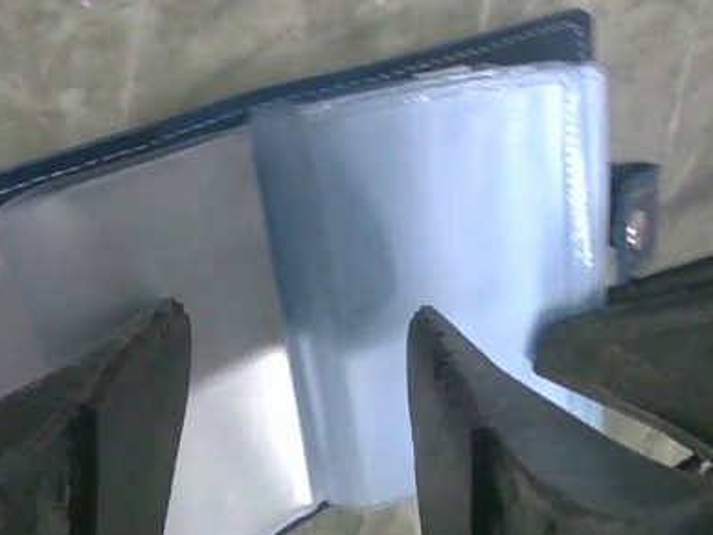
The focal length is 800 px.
* **the spot at pixel 197,460 range from camera (mm):** 168
* **the spot at pixel 43,502 camera distance (mm):** 74
* **camera range to the spot at pixel 254,166 (mm):** 156
* **the spot at pixel 430,423 depth value (mm):** 116
* **depth of the spot at pixel 164,142 (mm):** 146
* **the spot at pixel 447,289 distance from lens (mm):** 163
* **the spot at pixel 43,502–the spot at pixel 133,271 distance (mm):** 79
